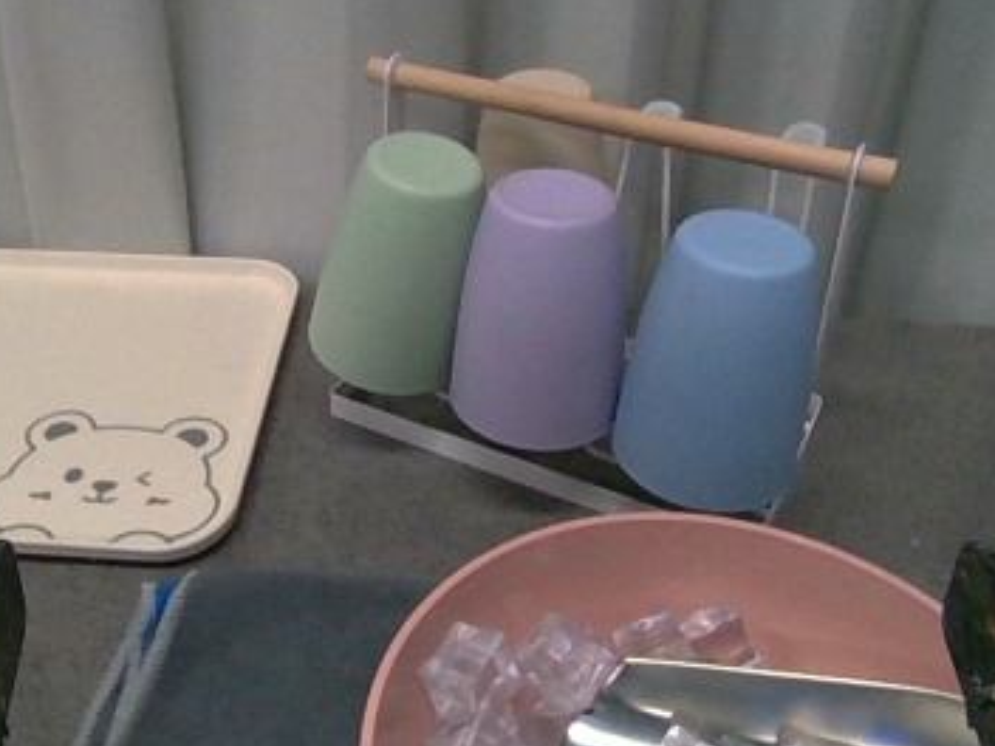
Give the end-effector-frame move to the metal scoop seen at (795,744), all three parts. Roughly is fine. 11 cm to the right, 19 cm down and 14 cm forward, relative to the hand.
How far must the fingertips go to be at the rack seen at (640,122)? Roughly is fine. It measures 44 cm.
